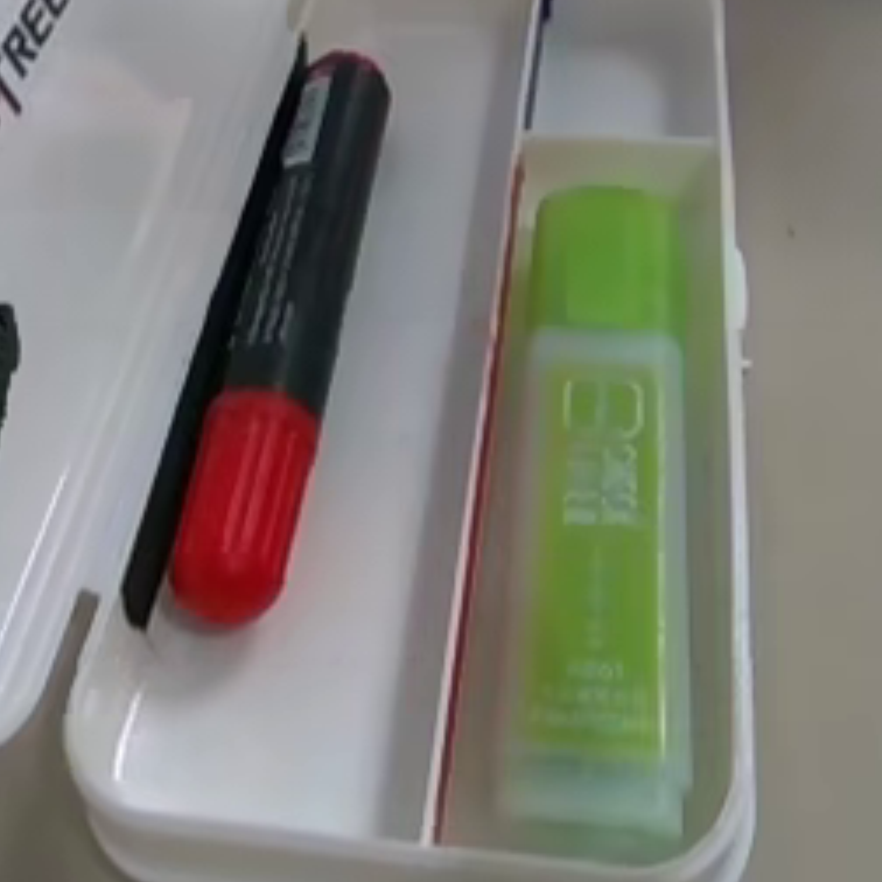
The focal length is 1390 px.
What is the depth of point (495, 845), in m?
0.173
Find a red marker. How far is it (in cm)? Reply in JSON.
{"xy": [278, 337], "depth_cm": 21.9}
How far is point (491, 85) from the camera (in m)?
0.285
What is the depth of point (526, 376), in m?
0.220
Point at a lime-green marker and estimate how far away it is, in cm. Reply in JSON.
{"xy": [607, 481], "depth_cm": 19.9}
